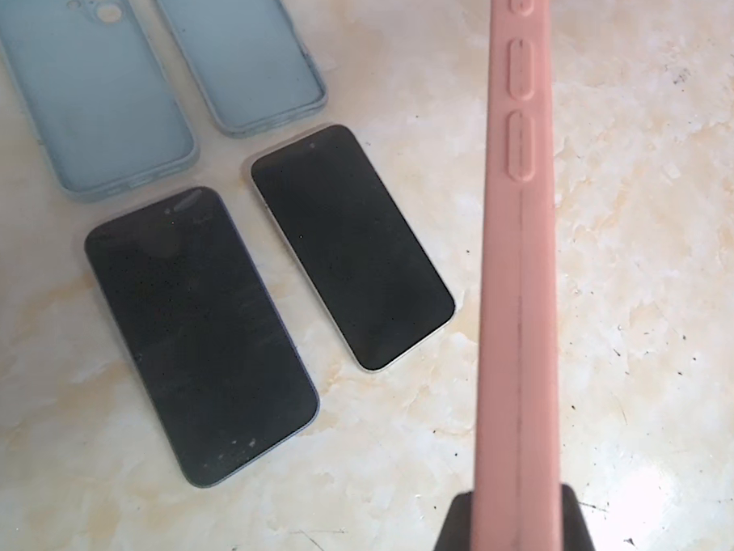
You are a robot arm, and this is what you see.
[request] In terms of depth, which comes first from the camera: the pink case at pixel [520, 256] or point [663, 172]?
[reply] The pink case at pixel [520, 256].
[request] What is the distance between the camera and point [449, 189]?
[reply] Point [449, 189] sits about 37.9 cm away.
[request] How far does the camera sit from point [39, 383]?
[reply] The camera is 33.0 cm from point [39, 383].
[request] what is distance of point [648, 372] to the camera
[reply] 35.5 cm or so.
